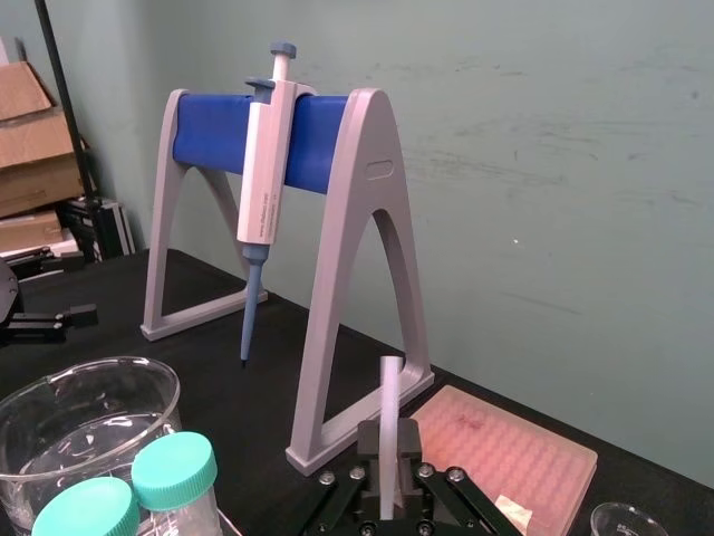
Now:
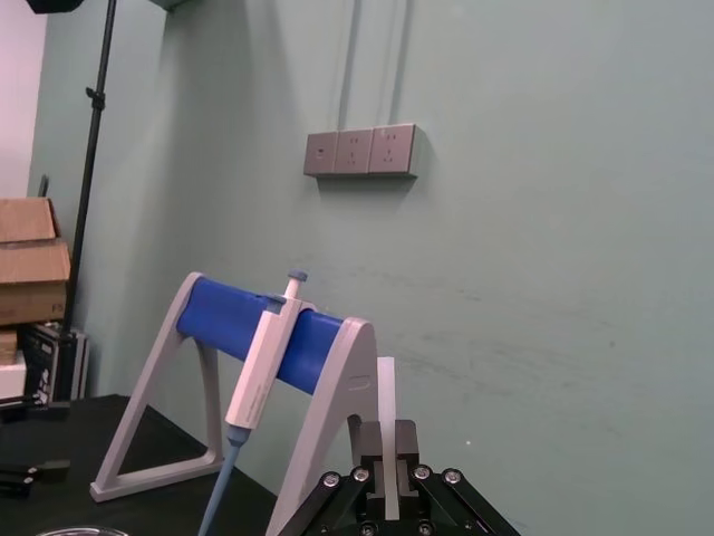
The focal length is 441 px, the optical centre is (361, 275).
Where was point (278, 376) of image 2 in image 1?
[286, 182]
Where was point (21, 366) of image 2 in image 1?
[72, 242]
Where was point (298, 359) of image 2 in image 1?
[305, 157]
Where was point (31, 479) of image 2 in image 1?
[60, 324]
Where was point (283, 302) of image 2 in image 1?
[272, 86]
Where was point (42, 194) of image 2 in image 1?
[23, 58]
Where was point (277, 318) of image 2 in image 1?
[268, 109]
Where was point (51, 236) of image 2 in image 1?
[47, 105]
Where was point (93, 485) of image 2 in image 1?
[142, 327]
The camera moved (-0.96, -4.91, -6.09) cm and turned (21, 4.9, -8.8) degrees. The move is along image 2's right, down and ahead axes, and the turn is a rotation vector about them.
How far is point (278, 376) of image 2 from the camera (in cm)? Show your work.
In image 1: (286, 182)
Lens distortion: small
Without the rotation = (286, 182) rotated by (-21, -4.9, 8.8) degrees = (250, 331)
Shift in y = 331 - 376 = -45 px
Pixels from centre = 331 - 275 = 56 px
Depth = (focal length × move down - pixels from centre × move ahead) / shift = (441 × (-4.91) - 56 × (-6.09)) / (-45) = (-2165.31 - (-341.04)) / (-45) = -1824.27 / (-45) = 40.5 cm
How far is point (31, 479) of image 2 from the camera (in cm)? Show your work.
In image 1: (60, 324)
Lens distortion: small
Without the rotation = (60, 324) rotated by (-21, -4.9, 8.8) degrees = (-52, 451)
Shift in x = -52 - 31 = -83 px
Pixels from centre = -52 - 361 = -413 px
Depth = (focal length × move right - pixels from centre × move ahead) / shift = (441 × (-0.96) - (-413) × (-6.09)) / (-83) = (-423.36 - 2515.17) / (-83) = -2938.53 / (-83) = 35.4 cm
